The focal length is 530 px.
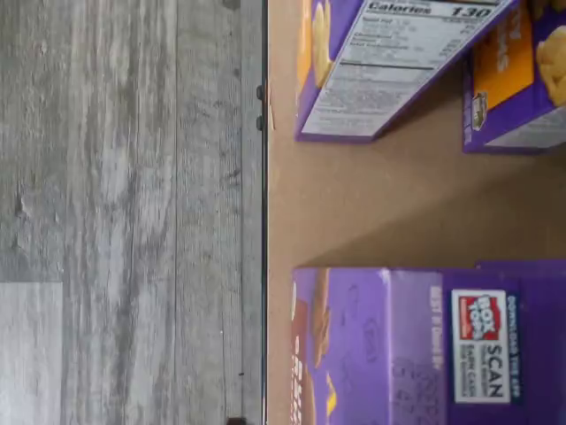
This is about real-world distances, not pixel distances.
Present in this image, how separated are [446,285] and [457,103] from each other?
0.24m

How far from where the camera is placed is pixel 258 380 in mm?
379

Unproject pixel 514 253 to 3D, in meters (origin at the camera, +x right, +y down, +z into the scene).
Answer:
(0.139, 0.019, 0.333)

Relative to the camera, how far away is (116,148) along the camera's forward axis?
382 mm

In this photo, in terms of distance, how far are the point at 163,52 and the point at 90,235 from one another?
0.464 ft

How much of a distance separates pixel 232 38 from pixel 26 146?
0.17 m

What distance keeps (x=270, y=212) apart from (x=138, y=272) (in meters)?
0.12

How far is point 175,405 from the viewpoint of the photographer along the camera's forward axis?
14.63 inches

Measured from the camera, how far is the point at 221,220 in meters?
0.39

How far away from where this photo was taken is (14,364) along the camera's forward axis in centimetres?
36.3

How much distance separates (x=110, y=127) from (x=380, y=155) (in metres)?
0.19

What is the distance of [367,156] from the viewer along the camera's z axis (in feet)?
1.08

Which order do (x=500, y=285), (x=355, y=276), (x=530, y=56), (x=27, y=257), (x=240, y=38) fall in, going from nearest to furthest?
1. (x=500, y=285)
2. (x=355, y=276)
3. (x=530, y=56)
4. (x=27, y=257)
5. (x=240, y=38)

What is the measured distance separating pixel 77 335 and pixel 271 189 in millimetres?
172

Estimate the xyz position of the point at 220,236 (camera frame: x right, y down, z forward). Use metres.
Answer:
(-0.051, 0.011, 0.385)

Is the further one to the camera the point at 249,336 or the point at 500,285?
the point at 249,336

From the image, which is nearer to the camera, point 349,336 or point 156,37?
point 349,336

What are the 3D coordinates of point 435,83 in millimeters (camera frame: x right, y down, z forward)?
(91, -86, 335)

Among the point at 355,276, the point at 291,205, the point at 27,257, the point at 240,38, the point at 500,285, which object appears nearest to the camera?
the point at 500,285

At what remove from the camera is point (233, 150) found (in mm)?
391

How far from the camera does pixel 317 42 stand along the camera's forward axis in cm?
22.8

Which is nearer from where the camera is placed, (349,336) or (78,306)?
(349,336)

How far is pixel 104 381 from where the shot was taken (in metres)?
0.37
